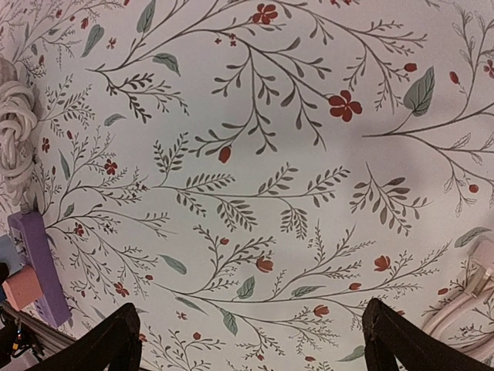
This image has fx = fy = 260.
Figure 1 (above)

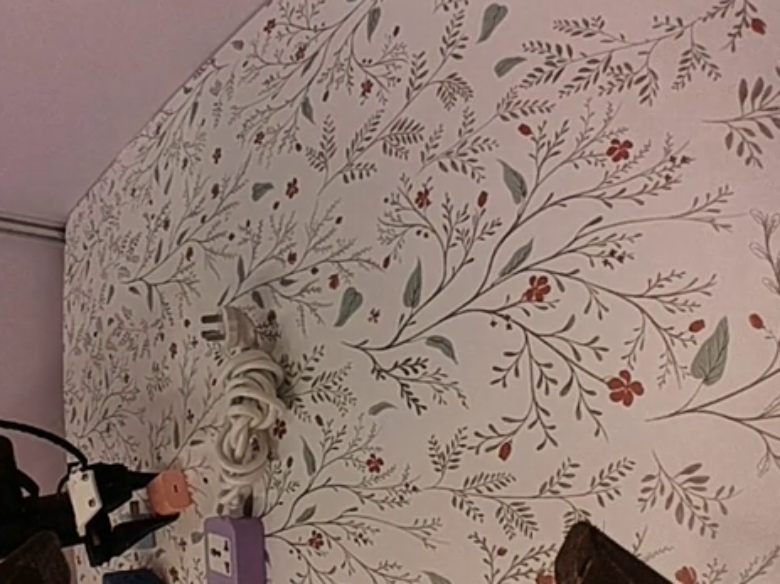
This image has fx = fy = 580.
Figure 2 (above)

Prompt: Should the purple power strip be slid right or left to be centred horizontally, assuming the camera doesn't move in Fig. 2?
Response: Right

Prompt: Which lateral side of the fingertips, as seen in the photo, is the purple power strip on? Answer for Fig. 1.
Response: Left

